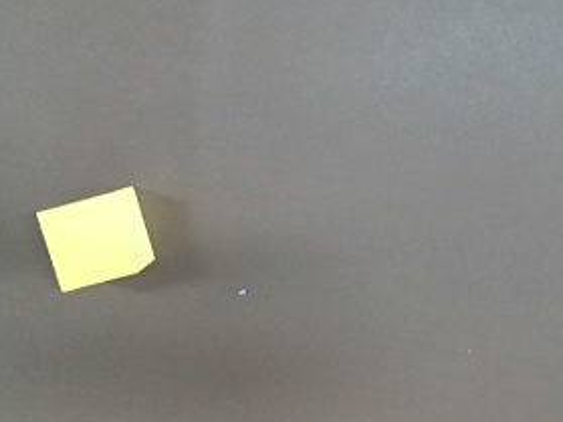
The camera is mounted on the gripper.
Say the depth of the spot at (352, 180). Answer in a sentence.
The spot at (352, 180) appears at a camera distance of 63.1 cm.
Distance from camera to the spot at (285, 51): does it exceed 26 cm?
yes
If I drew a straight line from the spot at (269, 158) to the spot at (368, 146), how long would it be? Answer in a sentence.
A string stretched from the spot at (269, 158) to the spot at (368, 146) would measure 7.9 cm.
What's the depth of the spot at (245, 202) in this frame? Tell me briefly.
The scene depth at the spot at (245, 202) is 64.0 cm.
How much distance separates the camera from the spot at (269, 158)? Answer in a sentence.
Looking through the camera, the spot at (269, 158) is about 63.4 cm away.
